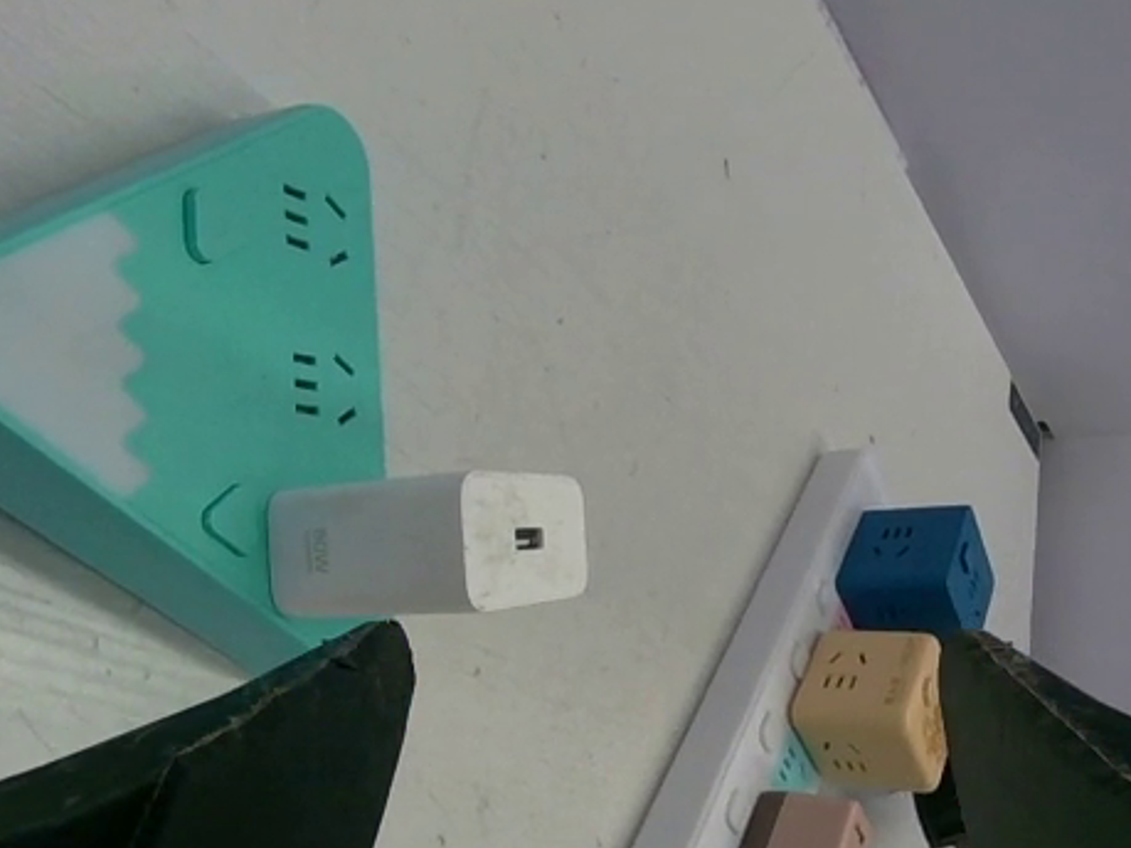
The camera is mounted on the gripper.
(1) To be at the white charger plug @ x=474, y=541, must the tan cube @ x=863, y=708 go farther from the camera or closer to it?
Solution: Closer.
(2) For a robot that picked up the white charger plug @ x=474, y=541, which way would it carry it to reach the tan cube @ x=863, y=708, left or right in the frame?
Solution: Right.
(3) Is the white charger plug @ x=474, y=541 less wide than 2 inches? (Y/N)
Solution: Y.
